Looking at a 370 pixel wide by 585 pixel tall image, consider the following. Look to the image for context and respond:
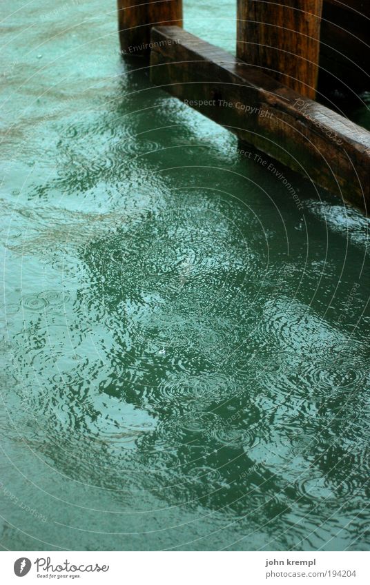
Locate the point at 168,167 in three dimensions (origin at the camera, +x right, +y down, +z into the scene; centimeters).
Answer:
(-9, -70, 412)

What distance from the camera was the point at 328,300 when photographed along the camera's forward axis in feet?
10.00

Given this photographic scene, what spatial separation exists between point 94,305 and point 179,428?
806 mm

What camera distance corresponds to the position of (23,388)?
8.59 feet

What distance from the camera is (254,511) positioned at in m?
2.13

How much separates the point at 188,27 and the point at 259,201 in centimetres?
301

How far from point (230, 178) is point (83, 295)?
1262 mm

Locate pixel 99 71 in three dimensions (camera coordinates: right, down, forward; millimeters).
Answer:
(-628, -1620, 5410)

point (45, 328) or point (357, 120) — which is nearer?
point (45, 328)

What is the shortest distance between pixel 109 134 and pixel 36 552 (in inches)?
118

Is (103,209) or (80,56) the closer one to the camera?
(103,209)

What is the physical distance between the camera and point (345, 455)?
2.31m

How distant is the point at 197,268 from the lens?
3275 millimetres

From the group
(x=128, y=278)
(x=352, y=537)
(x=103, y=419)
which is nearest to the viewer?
(x=352, y=537)

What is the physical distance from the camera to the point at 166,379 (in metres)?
2.64

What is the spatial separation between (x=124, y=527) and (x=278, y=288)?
1.37 m

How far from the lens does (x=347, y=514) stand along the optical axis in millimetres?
2113

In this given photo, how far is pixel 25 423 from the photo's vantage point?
8.12ft

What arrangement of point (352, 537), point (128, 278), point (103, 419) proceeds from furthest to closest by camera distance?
point (128, 278), point (103, 419), point (352, 537)

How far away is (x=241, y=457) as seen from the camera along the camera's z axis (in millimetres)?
2305

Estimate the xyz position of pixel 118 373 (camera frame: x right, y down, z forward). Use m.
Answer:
(-0.24, 0.29, 2.67)

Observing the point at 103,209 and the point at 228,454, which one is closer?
the point at 228,454

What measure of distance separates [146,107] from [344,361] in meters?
2.70
